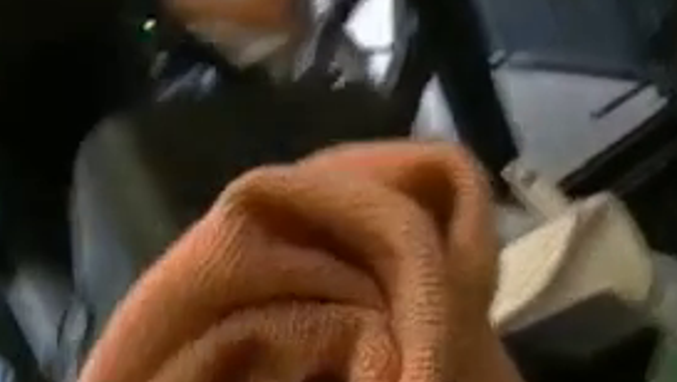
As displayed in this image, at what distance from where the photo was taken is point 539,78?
306.2 centimetres

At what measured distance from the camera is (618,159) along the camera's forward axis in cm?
73.0

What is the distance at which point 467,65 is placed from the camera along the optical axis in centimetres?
57.3

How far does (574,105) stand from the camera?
2.70 meters

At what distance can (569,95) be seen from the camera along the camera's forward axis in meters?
2.81

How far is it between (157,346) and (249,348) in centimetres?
1.3

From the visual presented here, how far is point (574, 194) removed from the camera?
0.72 m

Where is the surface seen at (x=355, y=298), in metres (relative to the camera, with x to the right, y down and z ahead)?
(0.002, 0.014, 0.102)

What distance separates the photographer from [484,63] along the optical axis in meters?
0.58

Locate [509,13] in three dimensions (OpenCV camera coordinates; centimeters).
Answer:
(59.2, -60.9, 290.9)

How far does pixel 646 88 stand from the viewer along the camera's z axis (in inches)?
101.79

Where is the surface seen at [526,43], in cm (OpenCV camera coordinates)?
(65.8, -50.9, 292.3)

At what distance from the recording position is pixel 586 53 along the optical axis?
2719 millimetres
